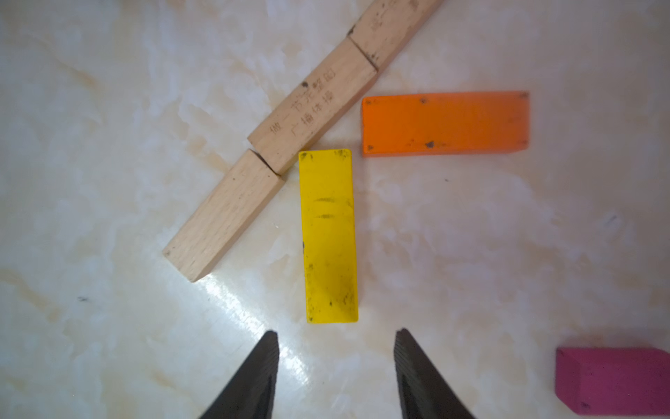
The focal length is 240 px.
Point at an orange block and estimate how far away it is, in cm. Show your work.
Location: (471, 123)
Edge pixels: (362, 126), (528, 121)
Size in pixels = √((528 - 362)² + (126 - 121)²) = 166 px
True size ≈ 8.9 cm
Distance = focal length × true size / size in pixels = 240 × 8.9 / 166 = 12.9 cm
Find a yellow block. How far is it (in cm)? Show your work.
Location: (326, 182)
Edge pixels: (303, 237), (354, 235)
Size in pixels = √((354 - 303)² + (237 - 235)²) = 51 px
True size ≈ 2.9 cm
Distance = focal length × true size / size in pixels = 240 × 2.9 / 51 = 13.6 cm
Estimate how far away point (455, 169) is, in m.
0.141
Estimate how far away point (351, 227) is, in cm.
13.1
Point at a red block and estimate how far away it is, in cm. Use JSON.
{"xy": [601, 386], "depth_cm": 13.0}
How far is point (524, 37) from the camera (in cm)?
13.7
